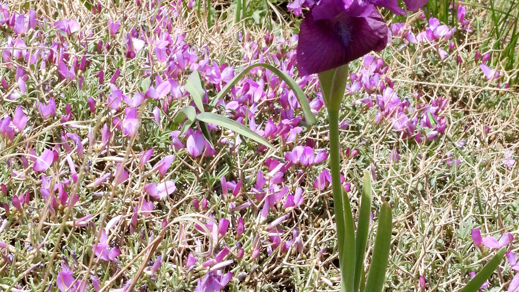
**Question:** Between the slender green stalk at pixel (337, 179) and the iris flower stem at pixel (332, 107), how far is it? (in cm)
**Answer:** 4.1cm

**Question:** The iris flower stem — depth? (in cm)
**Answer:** 47.4cm

